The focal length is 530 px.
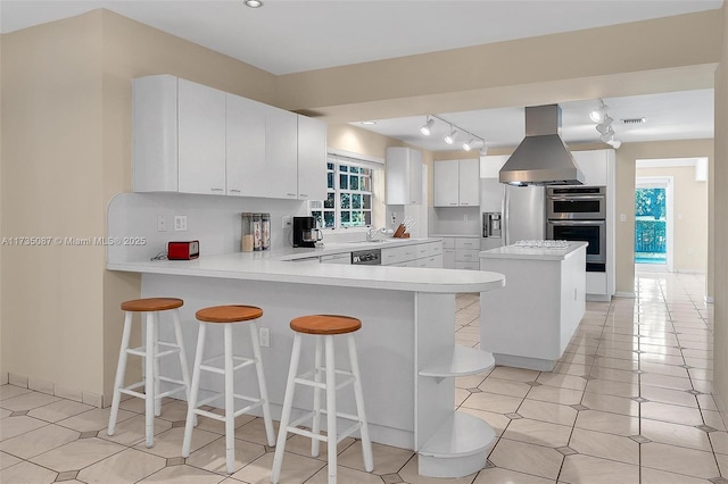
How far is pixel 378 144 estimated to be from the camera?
7.29 metres

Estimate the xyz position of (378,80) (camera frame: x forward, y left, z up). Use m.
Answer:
(4.32, -0.12, 1.32)

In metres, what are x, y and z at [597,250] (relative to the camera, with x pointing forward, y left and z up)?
(7.65, -3.37, -0.12)

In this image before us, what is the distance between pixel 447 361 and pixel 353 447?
2.20 ft

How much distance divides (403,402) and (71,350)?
2.24 meters

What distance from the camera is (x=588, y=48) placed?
11.9 ft

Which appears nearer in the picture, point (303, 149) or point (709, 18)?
point (709, 18)

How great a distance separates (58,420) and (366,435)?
1924 millimetres

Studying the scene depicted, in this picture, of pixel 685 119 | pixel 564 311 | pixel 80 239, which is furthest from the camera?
pixel 685 119

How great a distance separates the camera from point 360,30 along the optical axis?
144 inches

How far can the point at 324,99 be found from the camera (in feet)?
14.9

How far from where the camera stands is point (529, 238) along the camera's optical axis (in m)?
7.92

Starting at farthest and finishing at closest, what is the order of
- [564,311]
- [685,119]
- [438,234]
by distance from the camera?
[438,234], [685,119], [564,311]

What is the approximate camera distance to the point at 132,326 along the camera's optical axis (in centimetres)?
352

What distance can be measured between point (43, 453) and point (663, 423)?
3.41 meters

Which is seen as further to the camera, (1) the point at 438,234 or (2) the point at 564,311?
(1) the point at 438,234

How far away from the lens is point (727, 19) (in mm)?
3062

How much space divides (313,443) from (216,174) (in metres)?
2.00

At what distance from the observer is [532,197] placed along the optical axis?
7887 mm

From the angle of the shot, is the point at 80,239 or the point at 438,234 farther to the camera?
the point at 438,234

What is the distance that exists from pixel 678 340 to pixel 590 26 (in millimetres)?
3341

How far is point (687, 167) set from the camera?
35.7 feet

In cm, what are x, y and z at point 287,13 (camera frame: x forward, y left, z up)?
(337, 49, 146)
